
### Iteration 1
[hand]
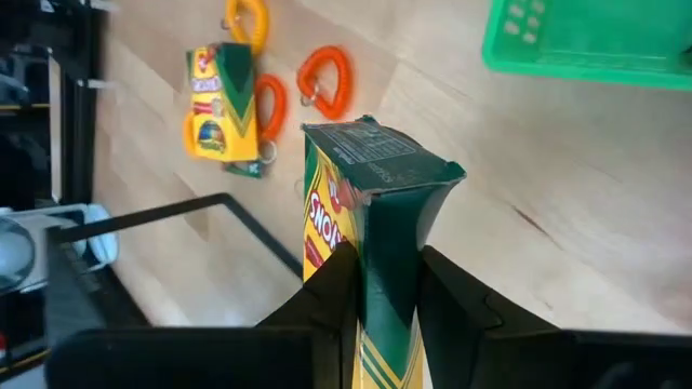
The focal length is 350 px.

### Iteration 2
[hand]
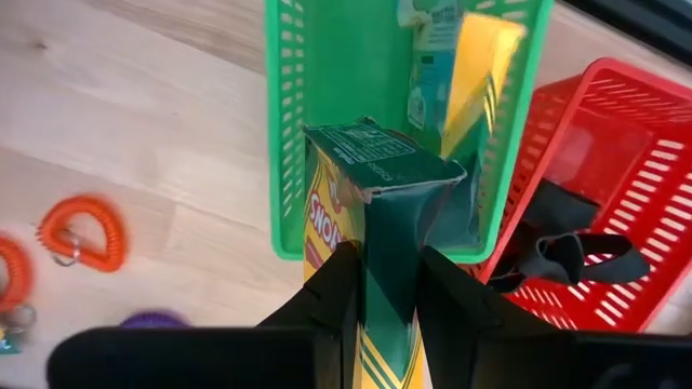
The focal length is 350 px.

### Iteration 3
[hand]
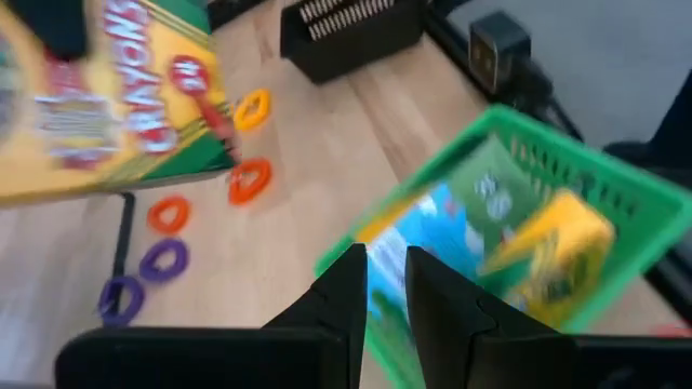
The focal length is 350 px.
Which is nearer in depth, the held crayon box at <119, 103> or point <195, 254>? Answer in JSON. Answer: {"value": "held crayon box at <119, 103>"}
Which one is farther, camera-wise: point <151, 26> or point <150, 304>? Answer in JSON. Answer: {"value": "point <150, 304>"}
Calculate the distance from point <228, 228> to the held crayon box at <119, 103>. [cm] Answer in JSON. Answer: {"value_cm": 23.1}
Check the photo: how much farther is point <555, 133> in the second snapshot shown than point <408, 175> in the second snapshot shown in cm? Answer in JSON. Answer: {"value_cm": 6.9}
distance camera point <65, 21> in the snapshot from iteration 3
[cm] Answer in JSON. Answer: {"value_cm": 9.7}
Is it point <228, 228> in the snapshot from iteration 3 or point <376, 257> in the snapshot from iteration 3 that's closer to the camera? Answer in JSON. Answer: {"value": "point <376, 257> in the snapshot from iteration 3"}
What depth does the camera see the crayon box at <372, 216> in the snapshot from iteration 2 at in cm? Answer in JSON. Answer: {"value_cm": 8.2}
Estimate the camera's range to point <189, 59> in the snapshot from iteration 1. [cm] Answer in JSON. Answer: {"value_cm": 31.4}
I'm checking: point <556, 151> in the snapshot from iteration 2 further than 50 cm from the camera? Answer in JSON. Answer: {"value": false}
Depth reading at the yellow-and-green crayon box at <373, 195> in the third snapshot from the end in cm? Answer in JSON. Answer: {"value_cm": 7.8}
